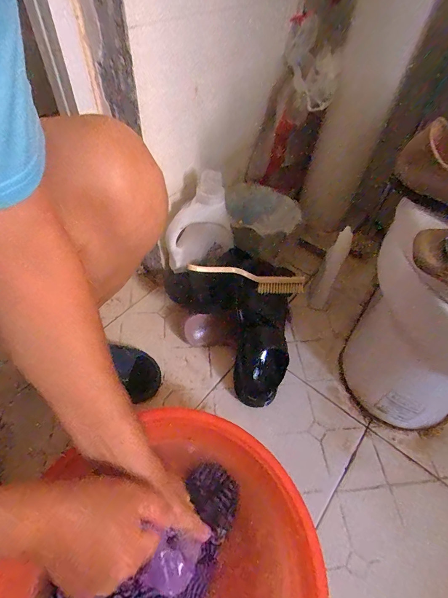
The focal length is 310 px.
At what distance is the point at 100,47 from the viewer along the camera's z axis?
490 millimetres

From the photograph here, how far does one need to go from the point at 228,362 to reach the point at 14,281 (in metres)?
0.477

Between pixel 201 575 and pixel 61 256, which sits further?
pixel 201 575

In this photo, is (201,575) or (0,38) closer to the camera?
(0,38)

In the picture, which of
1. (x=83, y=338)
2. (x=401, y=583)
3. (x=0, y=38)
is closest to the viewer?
(x=0, y=38)

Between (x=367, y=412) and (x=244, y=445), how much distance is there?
1.043 ft

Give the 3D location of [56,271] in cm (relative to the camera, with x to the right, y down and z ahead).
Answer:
(-16.3, -2.6, 30.5)

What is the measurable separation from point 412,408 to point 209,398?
1.288 ft

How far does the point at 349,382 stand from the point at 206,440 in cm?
35.3

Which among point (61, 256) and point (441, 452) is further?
point (441, 452)

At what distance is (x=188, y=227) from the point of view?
684 mm

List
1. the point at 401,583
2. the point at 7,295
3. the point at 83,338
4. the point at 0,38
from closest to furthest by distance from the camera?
the point at 0,38 → the point at 7,295 → the point at 83,338 → the point at 401,583

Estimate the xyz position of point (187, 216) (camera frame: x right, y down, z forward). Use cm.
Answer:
(-7.9, -17.6, 67.4)

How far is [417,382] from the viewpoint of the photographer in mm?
563

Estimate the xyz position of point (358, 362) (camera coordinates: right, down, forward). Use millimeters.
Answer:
(283, 134, 661)

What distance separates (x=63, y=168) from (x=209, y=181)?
15.12 inches

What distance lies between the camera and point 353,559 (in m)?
0.509

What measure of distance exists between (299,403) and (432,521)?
0.289 m

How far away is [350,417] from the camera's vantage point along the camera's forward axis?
647mm

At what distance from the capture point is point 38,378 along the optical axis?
0.314 metres

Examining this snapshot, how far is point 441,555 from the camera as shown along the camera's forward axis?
518mm

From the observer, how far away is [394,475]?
23.40 inches

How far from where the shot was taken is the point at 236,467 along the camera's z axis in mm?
475
